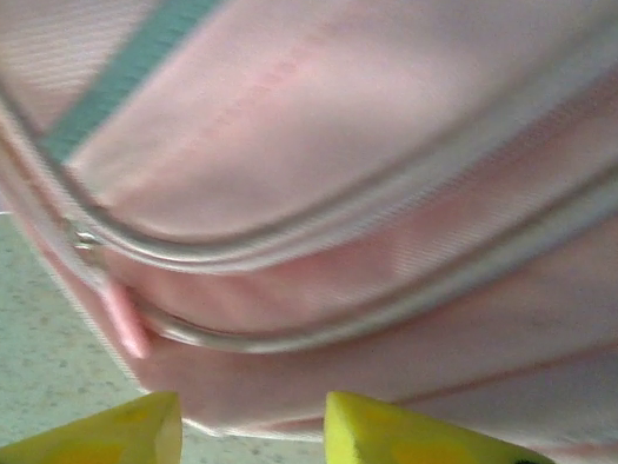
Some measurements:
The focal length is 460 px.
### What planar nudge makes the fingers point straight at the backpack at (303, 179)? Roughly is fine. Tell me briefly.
Adjust 11 mm right and 40 mm up.

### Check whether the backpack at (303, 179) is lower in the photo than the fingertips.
No.

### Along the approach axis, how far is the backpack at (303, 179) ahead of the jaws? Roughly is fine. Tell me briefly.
30 mm forward.

